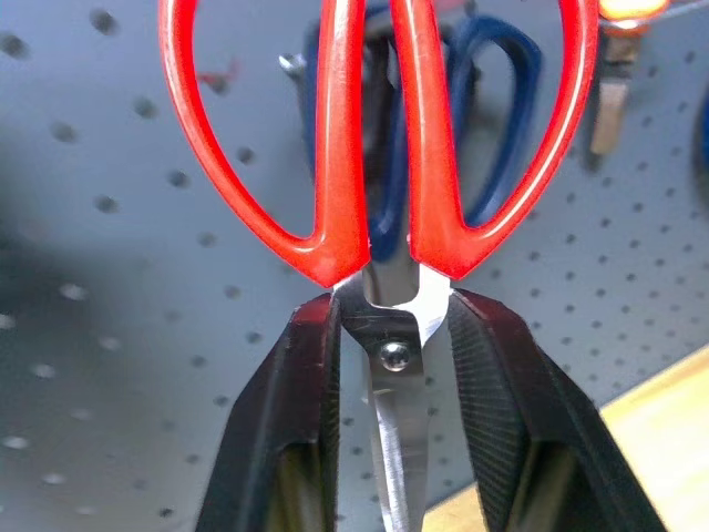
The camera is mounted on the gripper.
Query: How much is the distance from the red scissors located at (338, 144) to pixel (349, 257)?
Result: Estimated: 2.4 centimetres.
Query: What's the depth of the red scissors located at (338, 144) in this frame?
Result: About 8.4 centimetres.
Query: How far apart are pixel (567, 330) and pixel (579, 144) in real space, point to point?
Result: About 12.1 centimetres.
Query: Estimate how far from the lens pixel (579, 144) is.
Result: The depth is 21.5 centimetres.
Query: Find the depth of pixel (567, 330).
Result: About 27.7 centimetres from the camera.
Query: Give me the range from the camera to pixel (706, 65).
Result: Pixel (706, 65) sits about 22.1 centimetres away.
